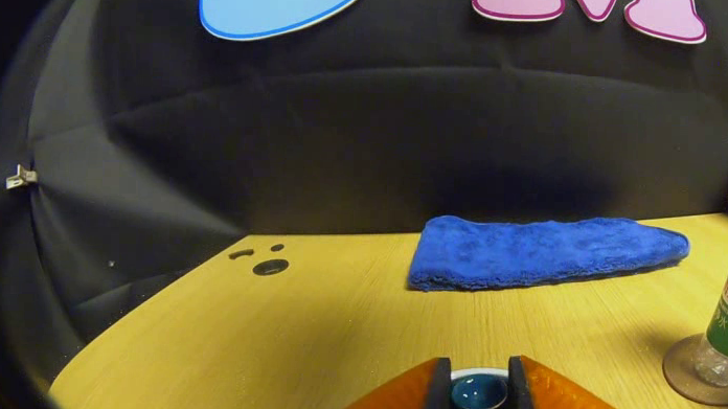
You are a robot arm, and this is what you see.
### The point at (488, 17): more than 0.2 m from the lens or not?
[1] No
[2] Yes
2

